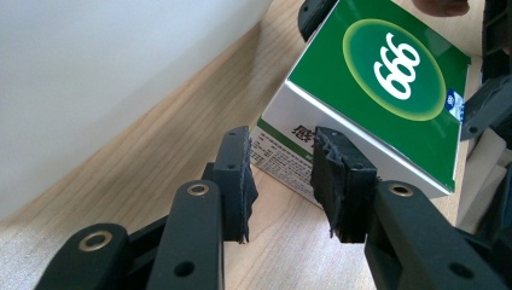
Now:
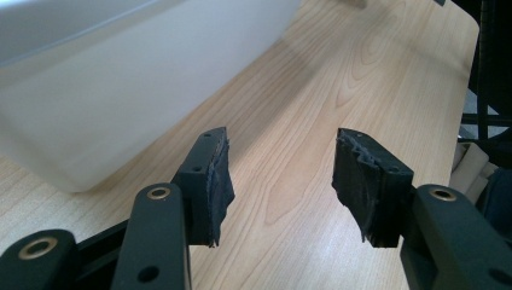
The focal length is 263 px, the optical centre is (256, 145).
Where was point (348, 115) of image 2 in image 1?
hidden
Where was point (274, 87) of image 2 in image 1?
[254, 74]
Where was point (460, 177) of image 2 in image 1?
[475, 167]
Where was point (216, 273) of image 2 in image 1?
out of view
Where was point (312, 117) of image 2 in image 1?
hidden
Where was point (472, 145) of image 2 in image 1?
[487, 131]
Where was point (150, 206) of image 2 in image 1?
on the gripper
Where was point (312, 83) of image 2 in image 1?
hidden
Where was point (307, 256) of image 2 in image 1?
[295, 279]
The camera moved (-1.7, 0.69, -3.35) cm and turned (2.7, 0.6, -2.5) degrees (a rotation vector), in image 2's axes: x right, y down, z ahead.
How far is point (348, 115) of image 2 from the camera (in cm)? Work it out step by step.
In image 1: hidden, so can't triangulate
Depth by eye ≈ 23.6 cm
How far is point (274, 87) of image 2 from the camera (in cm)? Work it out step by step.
In image 1: (254, 74)
Lens distortion: small
With the camera's turn undone = (254, 74) rotated by (-2.7, -0.6, 2.5) degrees = (254, 87)
Disparity in x = 254 − 274 = -20 px
Pixels from centre = 254 − 256 = -2 px
Depth = (focal length × move right − pixels from centre × move ahead) / disparity = (263 × (-1.7) − (-2) × (-3.35)) / (-20) = (-447.1 − 6.7) / (-20) = -453.8 / (-20) = 22.7 cm
